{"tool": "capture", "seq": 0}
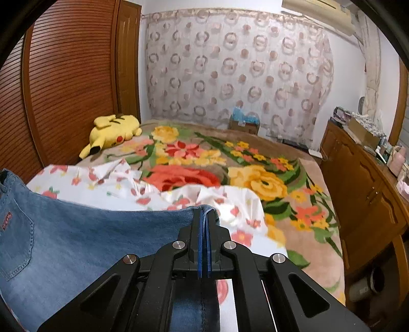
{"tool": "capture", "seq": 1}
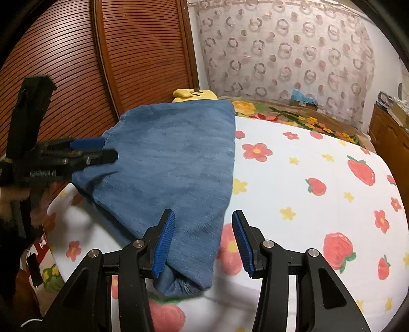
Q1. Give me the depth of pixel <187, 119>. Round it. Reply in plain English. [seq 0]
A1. Close to 201cm.

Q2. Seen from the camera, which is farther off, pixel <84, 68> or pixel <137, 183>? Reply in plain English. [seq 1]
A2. Pixel <84, 68> is farther.

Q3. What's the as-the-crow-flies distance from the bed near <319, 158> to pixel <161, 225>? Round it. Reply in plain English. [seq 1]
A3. Somewhere around 28cm.

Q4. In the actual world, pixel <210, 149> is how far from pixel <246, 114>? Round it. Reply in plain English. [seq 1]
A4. roughly 107cm

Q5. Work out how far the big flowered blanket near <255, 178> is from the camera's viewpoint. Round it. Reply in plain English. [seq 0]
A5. The big flowered blanket near <255, 178> sits about 86cm away.

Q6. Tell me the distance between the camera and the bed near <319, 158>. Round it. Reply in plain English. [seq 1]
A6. I'd estimate 24cm.

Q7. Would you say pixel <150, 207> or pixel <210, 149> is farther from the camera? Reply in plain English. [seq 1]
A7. Pixel <210, 149> is the more distant one.

